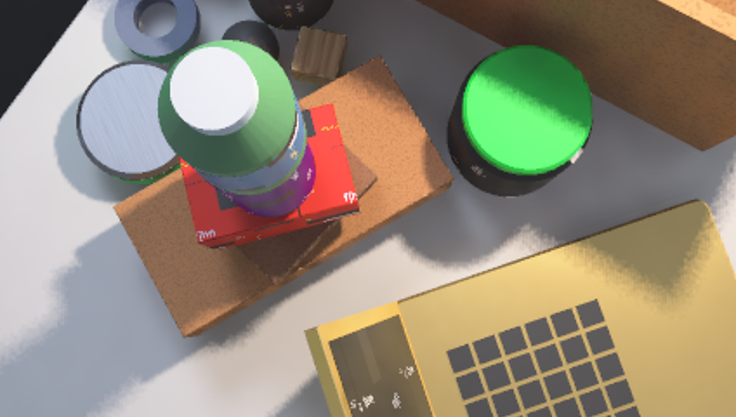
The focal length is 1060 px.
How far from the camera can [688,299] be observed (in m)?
0.74

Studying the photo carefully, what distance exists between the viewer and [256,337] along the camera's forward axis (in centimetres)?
75.4

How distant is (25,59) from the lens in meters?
1.59

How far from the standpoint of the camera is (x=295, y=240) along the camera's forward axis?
0.68 metres

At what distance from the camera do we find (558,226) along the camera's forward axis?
0.76 metres

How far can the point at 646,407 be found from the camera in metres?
0.73

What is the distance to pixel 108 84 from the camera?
2.419 feet

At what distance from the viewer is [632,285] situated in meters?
0.74
